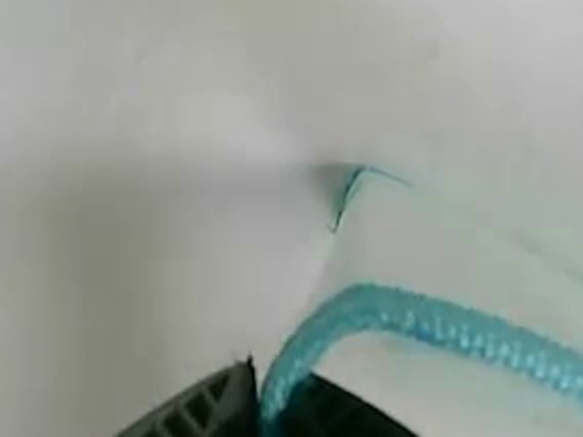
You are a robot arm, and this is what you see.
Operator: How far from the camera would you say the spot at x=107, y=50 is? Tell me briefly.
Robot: The camera is separated from the spot at x=107, y=50 by 31.2 centimeters.
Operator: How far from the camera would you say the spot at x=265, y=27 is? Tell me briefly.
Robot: The camera is separated from the spot at x=265, y=27 by 31.4 centimeters.
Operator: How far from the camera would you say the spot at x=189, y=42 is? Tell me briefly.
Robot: The camera is separated from the spot at x=189, y=42 by 31.2 centimeters.
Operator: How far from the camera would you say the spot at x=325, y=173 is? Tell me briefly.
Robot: The camera is separated from the spot at x=325, y=173 by 30.7 centimeters.
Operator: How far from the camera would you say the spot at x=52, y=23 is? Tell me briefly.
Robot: The camera is separated from the spot at x=52, y=23 by 31.3 centimeters.
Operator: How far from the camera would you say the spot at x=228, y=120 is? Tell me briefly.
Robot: The camera is separated from the spot at x=228, y=120 by 30.9 centimeters.
